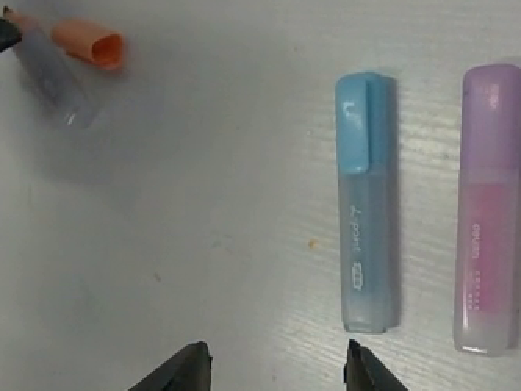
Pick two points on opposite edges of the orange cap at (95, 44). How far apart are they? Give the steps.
Real span: about 4.5 cm
Edge pixels: (52, 28), (122, 55)
Span in pixels = sqrt((122 - 52)^2 + (55 - 28)^2) = 75 px
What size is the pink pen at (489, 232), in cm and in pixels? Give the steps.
Real span: about 11.7 cm
Edge pixels: (484, 354), (496, 65)
Span in pixels = sqrt((496 - 484)^2 + (354 - 65)^2) = 289 px
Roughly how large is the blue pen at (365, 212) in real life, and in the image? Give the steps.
Real span: about 11.7 cm
Edge pixels: (365, 72), (365, 332)
Span in pixels = 332 - 72 = 260 px
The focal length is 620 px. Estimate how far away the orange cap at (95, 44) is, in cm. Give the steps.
Distance from the camera = focal length * real span / span in pixels = 620 * 4.5 / 75 = 37.2 cm
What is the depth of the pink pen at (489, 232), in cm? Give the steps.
Distance from the camera = focal length * real span / span in pixels = 620 * 11.7 / 289 = 25.1 cm
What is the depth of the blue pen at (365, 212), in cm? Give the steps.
Distance from the camera = focal length * real span / span in pixels = 620 * 11.7 / 260 = 27.9 cm
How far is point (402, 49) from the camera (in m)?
0.272
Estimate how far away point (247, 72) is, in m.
0.315
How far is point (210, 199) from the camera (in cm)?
33.7
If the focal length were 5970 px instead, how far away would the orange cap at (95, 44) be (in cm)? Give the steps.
Distance from the camera = focal length * real span / span in pixels = 5970 * 4.5 / 75 = 358.2 cm
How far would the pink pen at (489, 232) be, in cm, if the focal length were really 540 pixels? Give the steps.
Distance from the camera = focal length * real span / span in pixels = 540 * 11.7 / 289 = 21.9 cm
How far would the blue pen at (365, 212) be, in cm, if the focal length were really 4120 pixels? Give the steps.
Distance from the camera = focal length * real span / span in pixels = 4120 * 11.7 / 260 = 185.4 cm
